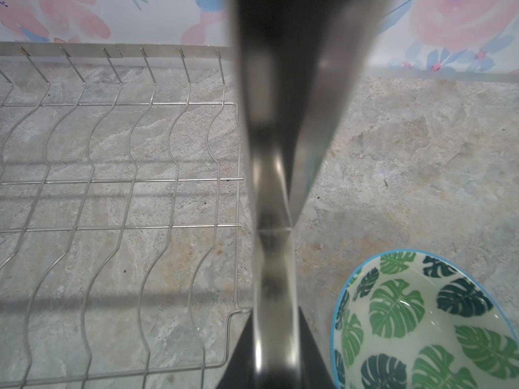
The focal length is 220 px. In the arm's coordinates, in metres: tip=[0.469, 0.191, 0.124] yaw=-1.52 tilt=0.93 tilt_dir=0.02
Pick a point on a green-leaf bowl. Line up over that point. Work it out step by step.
Green-leaf bowl: at (428, 322)
Spot straight below the gripper: (273, 317)
Offset right in the picture ~ 0.131 m
Offset up in the picture ~ -0.008 m
Picture right, in the arm's axes = (cos(yaw), sin(yaw)) = (cos(-1.52), sin(-1.52)) = (0.051, -0.999)
Picture up, in the arm's axes = (-sin(yaw), cos(yaw)) = (0.999, 0.051)
Move = offset right * picture right + offset up * picture up = 0.131 * (0.051, -0.999) + (-0.008) * (0.999, 0.051) = (-0.001, -0.131) m
Goal = tip + move = (0.469, 0.191) + (-0.001, -0.131) = (0.468, 0.060) m
Length of the move = sqrt((-0.001)**2 + (-0.131)**2) = 0.131 m
Lined up before the move (within 0.02 m)? 0.131 >= 0.02, so no
